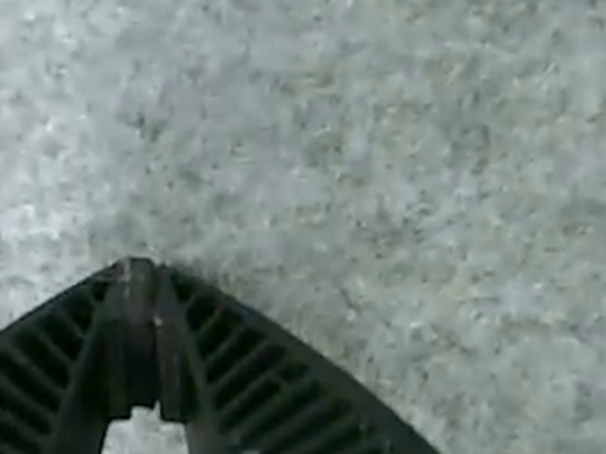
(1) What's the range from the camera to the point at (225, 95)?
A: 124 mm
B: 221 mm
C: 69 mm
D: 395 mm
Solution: A
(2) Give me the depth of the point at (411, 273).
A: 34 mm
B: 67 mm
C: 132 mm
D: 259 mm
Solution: C
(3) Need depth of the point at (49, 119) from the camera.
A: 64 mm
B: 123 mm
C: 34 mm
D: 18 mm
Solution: B
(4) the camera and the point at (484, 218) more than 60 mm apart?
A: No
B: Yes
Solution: B
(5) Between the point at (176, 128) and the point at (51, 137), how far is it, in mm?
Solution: 16 mm
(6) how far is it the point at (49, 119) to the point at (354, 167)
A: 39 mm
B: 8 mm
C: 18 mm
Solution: A
